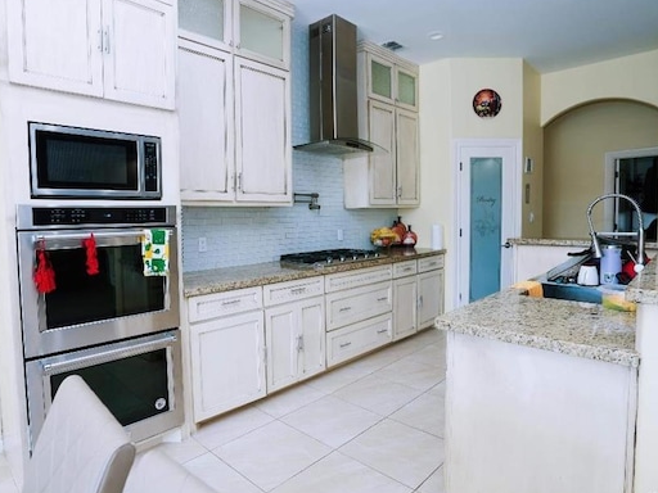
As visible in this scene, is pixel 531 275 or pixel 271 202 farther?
pixel 531 275

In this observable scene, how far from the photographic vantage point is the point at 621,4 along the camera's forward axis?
138 inches

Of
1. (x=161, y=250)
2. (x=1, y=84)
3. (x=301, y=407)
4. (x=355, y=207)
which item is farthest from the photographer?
(x=355, y=207)

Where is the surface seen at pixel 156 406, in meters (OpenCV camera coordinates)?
(-0.96, 0.88, 2.25)

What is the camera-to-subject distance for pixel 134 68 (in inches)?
81.7

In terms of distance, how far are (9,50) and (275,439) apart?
2.37 metres

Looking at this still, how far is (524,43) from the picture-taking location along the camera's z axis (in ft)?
13.8

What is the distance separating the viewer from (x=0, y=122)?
177 cm

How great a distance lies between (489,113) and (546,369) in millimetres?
3818

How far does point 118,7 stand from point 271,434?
250 cm

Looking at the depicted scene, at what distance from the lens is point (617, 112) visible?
20.7ft

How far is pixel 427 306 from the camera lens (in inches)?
176

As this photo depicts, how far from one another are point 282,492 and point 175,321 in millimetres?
1037

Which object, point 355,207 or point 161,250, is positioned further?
point 355,207

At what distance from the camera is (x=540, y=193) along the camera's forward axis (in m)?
5.20

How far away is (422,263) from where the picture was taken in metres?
4.35

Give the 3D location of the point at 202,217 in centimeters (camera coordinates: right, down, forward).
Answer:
(-96, -22, 308)

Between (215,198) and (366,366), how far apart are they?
1.94m

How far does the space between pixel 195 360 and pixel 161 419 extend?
36 centimetres

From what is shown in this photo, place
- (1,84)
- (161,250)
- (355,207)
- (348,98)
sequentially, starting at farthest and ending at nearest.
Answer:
(355,207) → (348,98) → (161,250) → (1,84)

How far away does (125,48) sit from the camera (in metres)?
2.04

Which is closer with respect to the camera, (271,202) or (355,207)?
(271,202)

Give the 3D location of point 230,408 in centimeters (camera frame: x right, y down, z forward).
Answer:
(-63, 103, 262)
